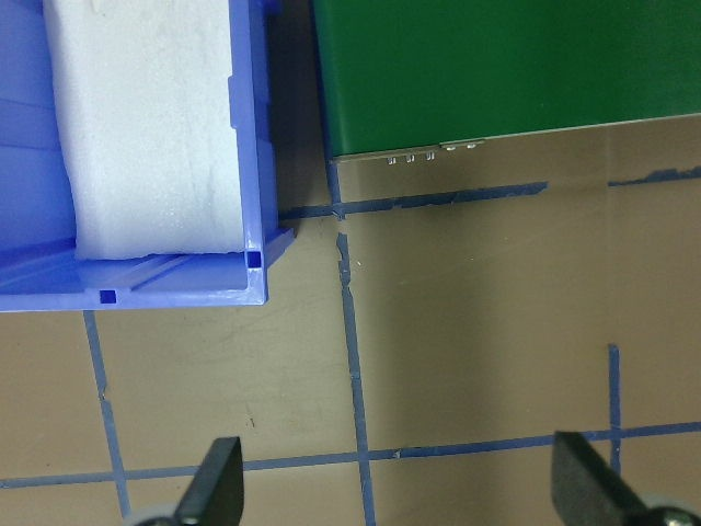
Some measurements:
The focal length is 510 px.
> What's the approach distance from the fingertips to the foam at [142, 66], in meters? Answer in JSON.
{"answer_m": 0.252}
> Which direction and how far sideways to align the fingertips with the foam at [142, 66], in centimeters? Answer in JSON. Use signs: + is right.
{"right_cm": -17.7}
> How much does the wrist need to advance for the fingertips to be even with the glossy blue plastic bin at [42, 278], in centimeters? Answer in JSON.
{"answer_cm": 20.1}
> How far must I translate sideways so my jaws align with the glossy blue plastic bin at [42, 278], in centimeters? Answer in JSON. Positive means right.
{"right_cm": -23.4}
